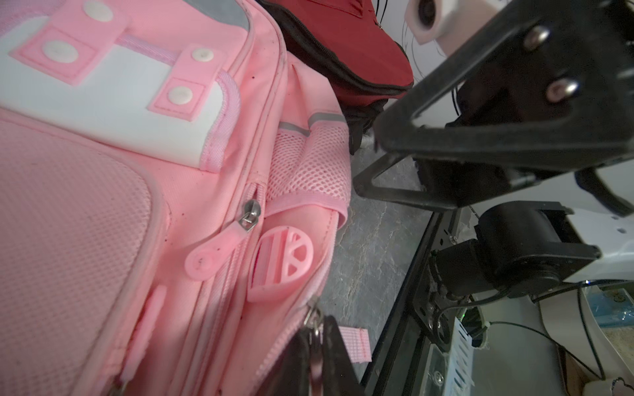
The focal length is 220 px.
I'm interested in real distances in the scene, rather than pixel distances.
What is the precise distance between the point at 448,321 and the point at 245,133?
1.029 feet

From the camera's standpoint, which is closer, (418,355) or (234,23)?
(234,23)

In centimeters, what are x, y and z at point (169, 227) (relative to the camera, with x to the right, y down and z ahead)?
(-6.7, 1.2, 10.2)

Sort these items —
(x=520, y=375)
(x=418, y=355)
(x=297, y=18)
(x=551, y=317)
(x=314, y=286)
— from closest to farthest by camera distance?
(x=314, y=286), (x=297, y=18), (x=418, y=355), (x=520, y=375), (x=551, y=317)

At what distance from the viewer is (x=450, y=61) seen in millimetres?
90

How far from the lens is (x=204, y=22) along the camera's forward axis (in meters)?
0.164

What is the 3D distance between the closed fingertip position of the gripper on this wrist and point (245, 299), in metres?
0.035

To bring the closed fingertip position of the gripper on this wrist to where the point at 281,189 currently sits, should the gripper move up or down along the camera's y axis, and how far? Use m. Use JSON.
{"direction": "up", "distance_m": 0.056}

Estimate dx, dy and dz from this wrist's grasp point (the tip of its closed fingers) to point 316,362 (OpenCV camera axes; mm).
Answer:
(0, 0, -21)

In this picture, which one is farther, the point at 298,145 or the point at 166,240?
the point at 298,145

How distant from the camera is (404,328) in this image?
25.0 centimetres

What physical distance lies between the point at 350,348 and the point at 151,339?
0.133 meters

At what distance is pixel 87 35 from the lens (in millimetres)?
122

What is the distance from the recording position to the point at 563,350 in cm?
41.7

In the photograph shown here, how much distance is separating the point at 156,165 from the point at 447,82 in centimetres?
13.9

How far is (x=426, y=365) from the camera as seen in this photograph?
24.4 centimetres

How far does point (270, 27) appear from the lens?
19.6cm

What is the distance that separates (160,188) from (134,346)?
59 mm

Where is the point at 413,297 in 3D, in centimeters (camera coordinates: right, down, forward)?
(11.9, 11.1, 26.7)

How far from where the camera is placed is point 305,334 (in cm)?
8.0

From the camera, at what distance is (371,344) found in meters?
0.220

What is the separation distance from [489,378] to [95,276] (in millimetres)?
424

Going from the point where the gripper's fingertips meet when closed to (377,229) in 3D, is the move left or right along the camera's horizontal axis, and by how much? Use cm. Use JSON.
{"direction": "right", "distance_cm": 8.5}

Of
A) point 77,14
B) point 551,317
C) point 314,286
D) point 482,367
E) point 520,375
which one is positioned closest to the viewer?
point 314,286

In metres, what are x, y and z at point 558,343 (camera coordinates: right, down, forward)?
(0.464, 0.257, 0.420)

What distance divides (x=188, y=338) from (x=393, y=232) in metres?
0.284

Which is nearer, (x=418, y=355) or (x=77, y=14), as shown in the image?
(x=77, y=14)
